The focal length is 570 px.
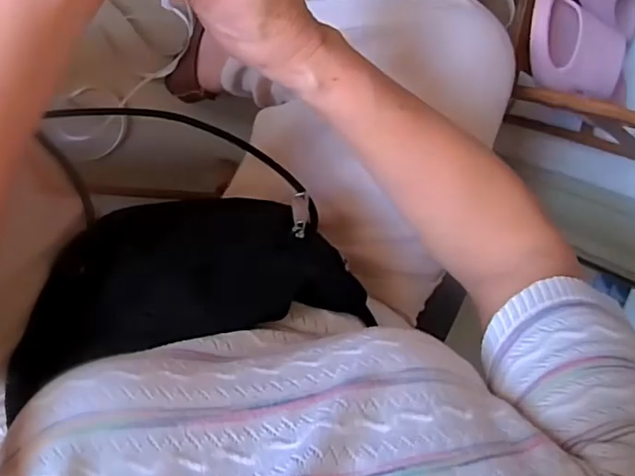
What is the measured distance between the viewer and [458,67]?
1.417ft

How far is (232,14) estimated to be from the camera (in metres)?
0.265

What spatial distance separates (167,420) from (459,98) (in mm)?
335

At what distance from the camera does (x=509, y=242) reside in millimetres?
323

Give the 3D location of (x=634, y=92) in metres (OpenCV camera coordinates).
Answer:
(0.426, -0.160, 0.647)

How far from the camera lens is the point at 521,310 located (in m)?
0.294

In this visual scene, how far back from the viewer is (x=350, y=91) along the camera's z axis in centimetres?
29.4

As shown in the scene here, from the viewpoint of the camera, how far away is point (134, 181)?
0.830 meters

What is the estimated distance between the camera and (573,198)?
704mm

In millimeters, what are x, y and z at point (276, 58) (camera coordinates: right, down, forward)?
(-20, -91, 282)

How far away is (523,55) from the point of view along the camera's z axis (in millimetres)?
528

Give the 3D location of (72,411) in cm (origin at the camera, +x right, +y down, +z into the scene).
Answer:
(-9.8, 7.8, 21.8)

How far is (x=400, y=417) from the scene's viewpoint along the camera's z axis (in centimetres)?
23.5
